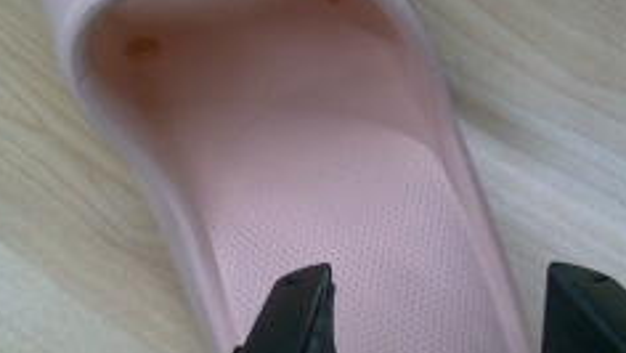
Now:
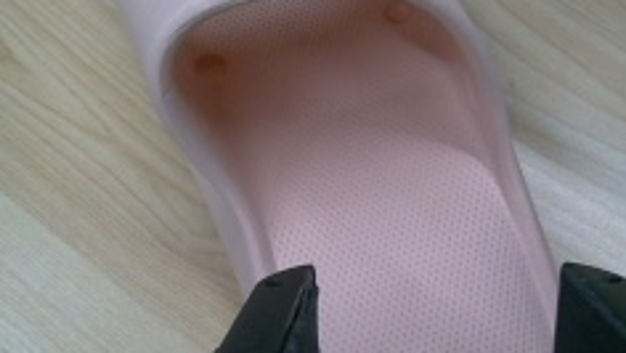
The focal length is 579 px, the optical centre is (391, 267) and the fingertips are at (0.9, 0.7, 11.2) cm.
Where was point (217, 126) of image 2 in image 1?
[147, 113]
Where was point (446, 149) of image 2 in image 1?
[390, 133]
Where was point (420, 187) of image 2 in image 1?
[363, 172]
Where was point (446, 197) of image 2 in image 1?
[391, 183]
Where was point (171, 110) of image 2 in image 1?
[88, 95]
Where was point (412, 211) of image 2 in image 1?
[355, 197]
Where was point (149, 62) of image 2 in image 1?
[60, 46]
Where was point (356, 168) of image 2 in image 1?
[297, 154]
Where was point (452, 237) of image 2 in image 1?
[396, 224]
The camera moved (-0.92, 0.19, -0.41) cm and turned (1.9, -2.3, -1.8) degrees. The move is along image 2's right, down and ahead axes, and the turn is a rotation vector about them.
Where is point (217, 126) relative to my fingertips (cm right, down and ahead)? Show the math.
In image 1: (147, 113)
Lens distortion: small
With the camera's turn undone = (147, 113) rotated by (-1.9, 2.3, 1.8) degrees = (180, 129)
Disparity in x = 180 - 217 = -37 px
Pixels from centre = 180 - 391 = -211 px
Depth = (focal length × move right - pixels from centre × move ahead) / disparity = (579 × (-0.92) - (-211) × (-0.41)) / (-37) = (-532.68 - 86.51) / (-37) = -619.19 / (-37) = 16.7 cm
Right of the camera = (x - centre x) × depth / focal length = (217 - 391) × 16.7 / 579 = -5.0 cm
Down from the camera = (y - centre y) × depth / focal length = (126 - 267) × 16.7 / 579 = -4.1 cm
From the fingertips = (right, down, depth) - fingertips = (-5.0, -4.1, 16.7) - (0.9, 0.7, 11.2) = (-5.9, -4.8, 5.5) cm
Between the fingers? no
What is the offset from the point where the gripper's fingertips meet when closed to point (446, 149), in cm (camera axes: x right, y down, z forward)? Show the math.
In image 1: (390, 133)
Lens distortion: small
With the camera's turn undone = (390, 133) rotated by (-1.9, 2.3, 1.8) degrees = (417, 153)
Disparity in x = 417 - 446 = -29 px
Pixels from centre = 417 - 391 = 26 px
Depth = (focal length × move right - pixels from centre × move ahead) / disparity = (579 × (-0.92) - 26 × (-0.41)) / (-29) = (-532.68 - (-10.66)) / (-29) = -522.02 / (-29) = 18.0 cm
Right of the camera = (x - centre x) × depth / focal length = (446 - 391) × 18.0 / 579 = 1.7 cm
Down from the camera = (y - centre y) × depth / focal length = (149 - 267) × 18.0 / 579 = -3.7 cm
From the fingertips = (right, down, depth) - fingertips = (1.7, -3.7, 18.0) - (0.9, 0.7, 11.2) = (0.8, -4.4, 6.8) cm
Between the fingers? no
